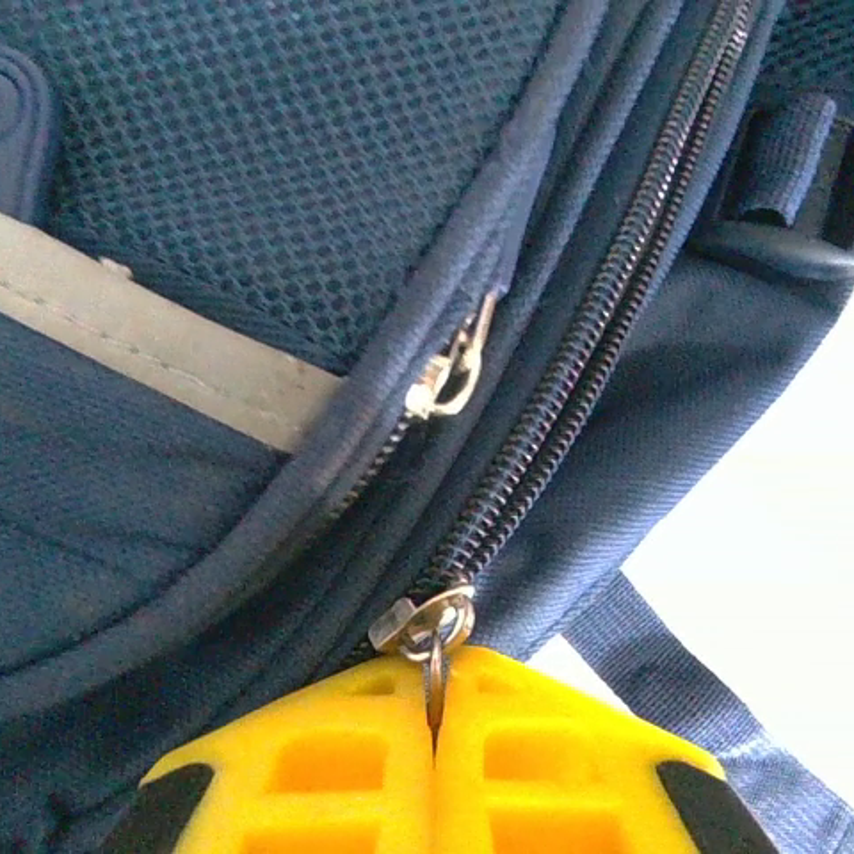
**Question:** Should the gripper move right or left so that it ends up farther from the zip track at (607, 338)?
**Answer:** Left.

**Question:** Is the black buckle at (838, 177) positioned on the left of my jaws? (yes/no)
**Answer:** No.

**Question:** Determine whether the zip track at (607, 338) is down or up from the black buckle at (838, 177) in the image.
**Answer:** Down.

